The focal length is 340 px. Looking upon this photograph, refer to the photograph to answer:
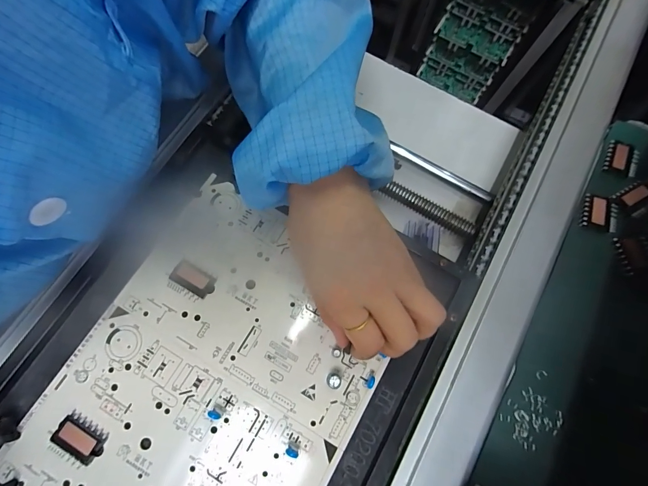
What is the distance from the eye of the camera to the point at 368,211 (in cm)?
22.3

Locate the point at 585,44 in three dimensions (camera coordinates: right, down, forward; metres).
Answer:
(0.279, -0.212, 0.363)

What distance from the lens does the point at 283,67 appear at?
0.220 meters

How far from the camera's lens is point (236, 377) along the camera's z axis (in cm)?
25.5

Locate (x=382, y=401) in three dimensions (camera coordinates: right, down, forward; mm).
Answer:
(44, 119, 255)

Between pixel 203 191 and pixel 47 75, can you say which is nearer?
pixel 47 75

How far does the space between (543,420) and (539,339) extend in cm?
5.8

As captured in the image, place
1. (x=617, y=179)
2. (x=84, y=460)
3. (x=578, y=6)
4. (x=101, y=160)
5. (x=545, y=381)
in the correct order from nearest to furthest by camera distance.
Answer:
1. (x=101, y=160)
2. (x=84, y=460)
3. (x=545, y=381)
4. (x=617, y=179)
5. (x=578, y=6)

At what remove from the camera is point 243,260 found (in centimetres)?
28.1

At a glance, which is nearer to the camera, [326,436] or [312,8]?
[312,8]

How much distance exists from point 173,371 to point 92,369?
59mm

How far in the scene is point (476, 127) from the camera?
0.455 meters

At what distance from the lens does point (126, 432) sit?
0.242 m

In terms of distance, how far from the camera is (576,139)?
12.14 inches

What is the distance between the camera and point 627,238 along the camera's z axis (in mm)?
286

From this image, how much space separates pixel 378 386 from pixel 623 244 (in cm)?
23.7

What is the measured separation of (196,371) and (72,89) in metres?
0.196

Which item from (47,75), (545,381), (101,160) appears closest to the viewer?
(47,75)

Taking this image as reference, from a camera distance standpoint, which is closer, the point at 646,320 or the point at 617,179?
the point at 646,320

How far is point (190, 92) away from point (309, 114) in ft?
0.509

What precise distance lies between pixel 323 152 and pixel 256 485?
229mm

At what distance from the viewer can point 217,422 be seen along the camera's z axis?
24.6 cm

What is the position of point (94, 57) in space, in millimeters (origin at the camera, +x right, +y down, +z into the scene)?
(-114, -92, 169)
